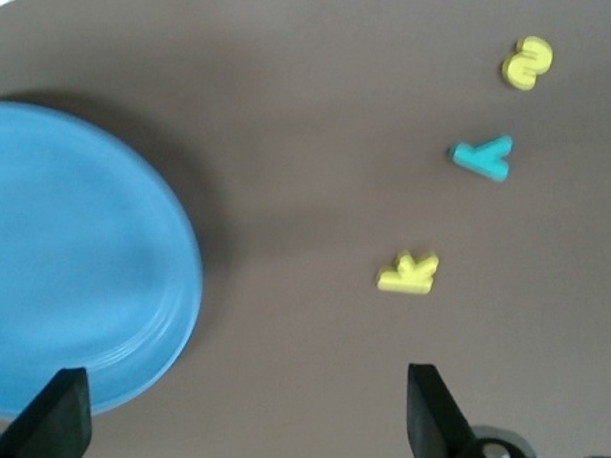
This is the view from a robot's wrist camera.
The straight-line distance between the gripper tips and the blue plate @ (13, 249) is 21.0 centimeters.
